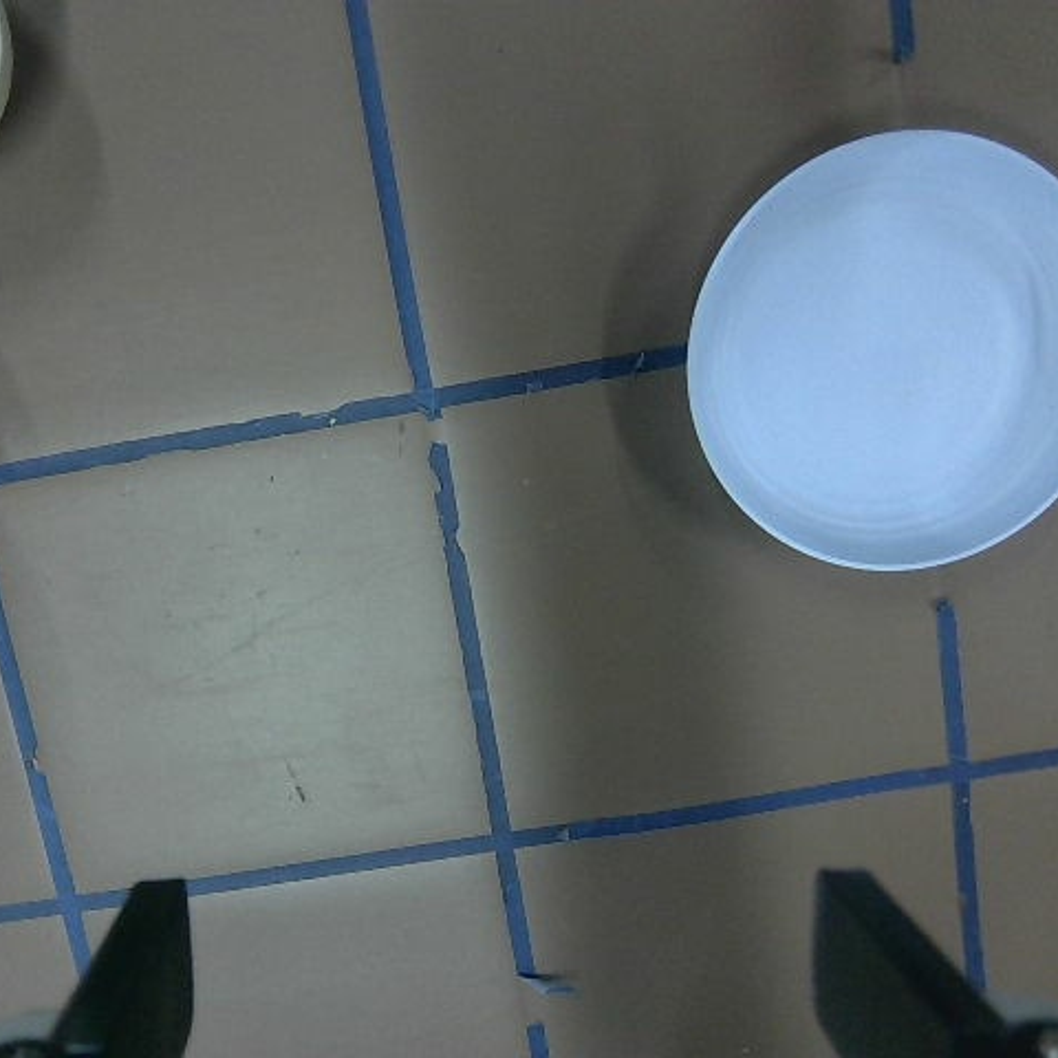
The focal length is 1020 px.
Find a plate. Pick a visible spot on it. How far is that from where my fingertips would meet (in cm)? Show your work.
Where the fingertips would meet: pixel (492, 898), depth: about 16.0 cm
Plate: pixel (900, 351), depth: about 48.7 cm
Ahead = object depth - fingertip depth = 48.7 - 16.0 = 32.7 cm
Right of the fingertips: about 21.9 cm
Down from the fingertips: about -14.2 cm
Total distance = sqrt(ahead^2 + right^2 + down^2) = sqrt(32.7^2 + 21.9^2 + (-14.2)^2) = 41.8 cm
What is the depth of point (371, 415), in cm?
50.2
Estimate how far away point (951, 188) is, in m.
0.47
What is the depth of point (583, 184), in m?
0.48
